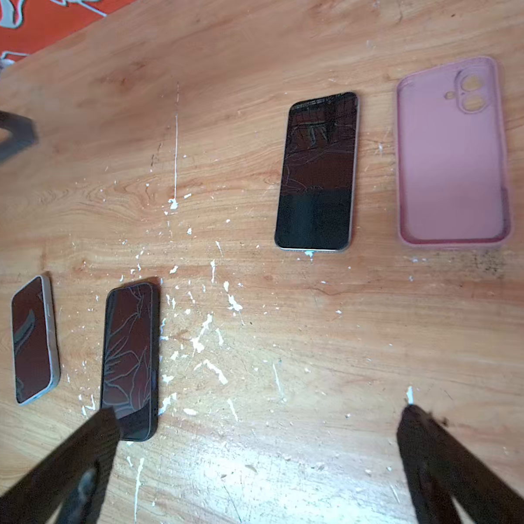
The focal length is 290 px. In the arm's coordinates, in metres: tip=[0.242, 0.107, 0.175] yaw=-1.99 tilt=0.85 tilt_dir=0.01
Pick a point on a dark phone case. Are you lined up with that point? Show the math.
Dark phone case: pixel (144, 282)
Where the gripper would land, going straight down: (343, 375)
Offset right in the image ≈ -0.209 m
Offset up in the image ≈ 0.088 m
Image right, in the arm's axes = (cos(yaw), sin(yaw)) = (cos(-1.99), sin(-1.99)) = (-0.407, -0.913)
Image up, in the arm's axes = (-sin(yaw), cos(yaw)) = (0.913, -0.407)
Move = offset right · image right + offset up · image up = -0.209 · (-0.407, -0.913) + 0.088 · (0.913, -0.407) = (0.165, 0.155) m
New position = tip + move = (0.242, 0.107) + (0.165, 0.155) = (0.407, 0.262) m
Length of the move = √(0.165² + 0.155²) = 0.226 m
Lined up (within 0.02 m)? 0.226 ≥ 0.02, so no
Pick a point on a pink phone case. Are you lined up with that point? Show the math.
Pink phone case: pixel (453, 206)
Where the gripper would land, going straight down: (343, 375)
Offset right in the image ≈ 0.094 m
Offset up in the image ≈ 0.118 m
Image right, in the arm's axes = (cos(yaw), sin(yaw)) = (cos(-1.99), sin(-1.99)) = (-0.407, -0.913)
Image up, in the arm's axes = (-sin(yaw), cos(yaw)) = (0.913, -0.407)
Move = offset right · image right + offset up · image up = 0.094 · (-0.407, -0.913) + 0.118 · (0.913, -0.407) = (0.069, -0.134) m
New position = tip + move = (0.242, 0.107) + (0.069, -0.134) = (0.311, -0.027) m
Length of the move = √(0.069² + (-0.134)²) = 0.151 m
Lined up (within 0.02 m)? 0.151 ≥ 0.02, so no
